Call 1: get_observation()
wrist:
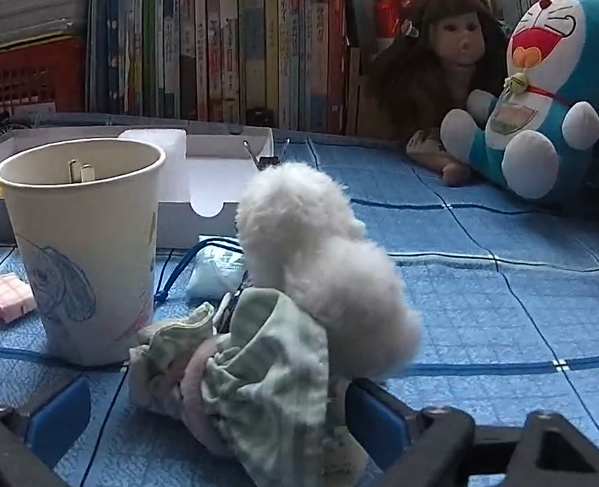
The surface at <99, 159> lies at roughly 8.7in from the camera.
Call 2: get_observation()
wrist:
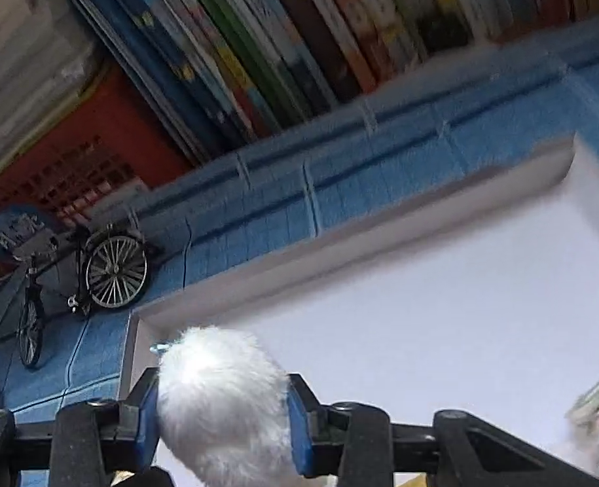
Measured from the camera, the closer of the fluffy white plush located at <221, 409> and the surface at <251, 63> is the fluffy white plush located at <221, 409>.
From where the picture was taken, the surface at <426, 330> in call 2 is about 9.7in away.
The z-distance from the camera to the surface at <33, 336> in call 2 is 15.0in.
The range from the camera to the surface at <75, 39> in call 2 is 11.8in.
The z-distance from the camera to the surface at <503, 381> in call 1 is 8.5in.
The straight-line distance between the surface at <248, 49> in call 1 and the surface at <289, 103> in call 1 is 3.8in.
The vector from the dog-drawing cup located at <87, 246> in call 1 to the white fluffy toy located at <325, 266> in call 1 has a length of 3.6in.
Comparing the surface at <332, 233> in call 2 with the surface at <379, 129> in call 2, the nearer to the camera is the surface at <332, 233> in call 2.
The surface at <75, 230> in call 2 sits 16.0in from the camera.
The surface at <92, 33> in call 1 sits 22.9in from the camera.
